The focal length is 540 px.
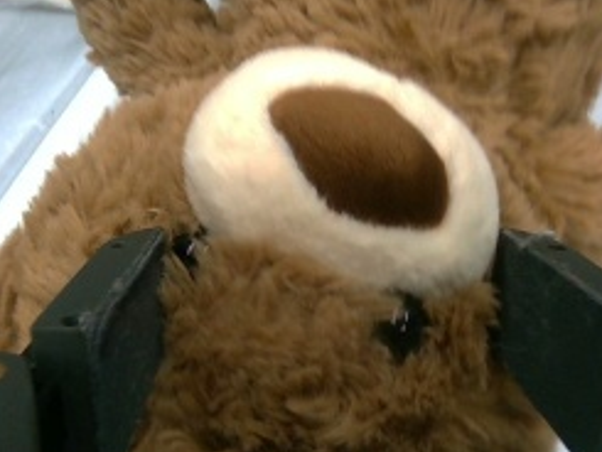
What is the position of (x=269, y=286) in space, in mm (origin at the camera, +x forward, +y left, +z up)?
(87, 5, -10)

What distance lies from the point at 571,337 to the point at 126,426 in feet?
0.21

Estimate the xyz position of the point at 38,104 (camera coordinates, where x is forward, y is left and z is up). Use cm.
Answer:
(28.5, 14.3, 6.6)

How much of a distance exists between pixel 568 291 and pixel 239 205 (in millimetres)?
51

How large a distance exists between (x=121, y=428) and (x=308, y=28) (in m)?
0.11

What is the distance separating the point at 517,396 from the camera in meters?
0.09

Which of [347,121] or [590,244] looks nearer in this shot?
[347,121]

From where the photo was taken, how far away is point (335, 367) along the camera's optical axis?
8.4 centimetres

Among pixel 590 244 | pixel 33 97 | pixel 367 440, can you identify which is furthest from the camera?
pixel 33 97

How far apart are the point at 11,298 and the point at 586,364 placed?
9.6 cm

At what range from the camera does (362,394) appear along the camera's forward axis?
84mm

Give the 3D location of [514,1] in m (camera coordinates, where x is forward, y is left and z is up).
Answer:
(0.133, -0.053, 0.055)

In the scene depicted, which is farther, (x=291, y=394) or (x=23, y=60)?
(x=23, y=60)

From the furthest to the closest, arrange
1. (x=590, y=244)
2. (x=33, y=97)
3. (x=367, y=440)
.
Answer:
1. (x=33, y=97)
2. (x=590, y=244)
3. (x=367, y=440)

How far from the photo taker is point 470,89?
0.13 m

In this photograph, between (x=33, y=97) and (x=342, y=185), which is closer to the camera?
(x=342, y=185)

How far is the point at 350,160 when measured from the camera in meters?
0.09

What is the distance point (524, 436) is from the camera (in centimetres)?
9.0

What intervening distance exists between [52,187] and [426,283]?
0.244ft

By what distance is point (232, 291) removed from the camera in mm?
88

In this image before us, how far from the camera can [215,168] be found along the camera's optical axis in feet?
0.29

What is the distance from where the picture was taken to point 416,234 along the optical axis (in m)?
0.09

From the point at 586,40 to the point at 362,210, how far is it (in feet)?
0.31
